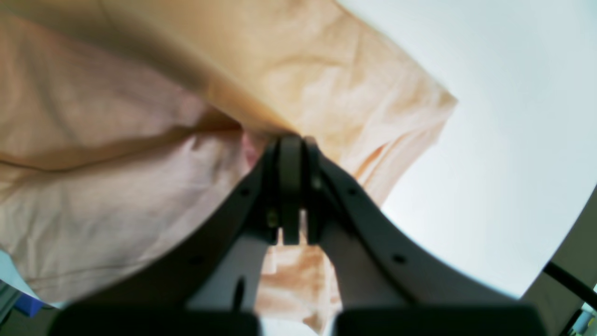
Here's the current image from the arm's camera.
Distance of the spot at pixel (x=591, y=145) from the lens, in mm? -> around 259 mm
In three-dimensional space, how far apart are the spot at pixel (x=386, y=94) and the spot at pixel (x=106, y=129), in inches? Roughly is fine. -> around 7 in
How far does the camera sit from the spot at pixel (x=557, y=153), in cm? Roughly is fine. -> around 25 cm
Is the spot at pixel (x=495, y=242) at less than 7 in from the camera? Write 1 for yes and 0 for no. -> 0
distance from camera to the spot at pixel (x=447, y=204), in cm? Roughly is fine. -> around 23 cm
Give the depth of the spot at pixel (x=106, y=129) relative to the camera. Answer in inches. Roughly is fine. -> around 6 in
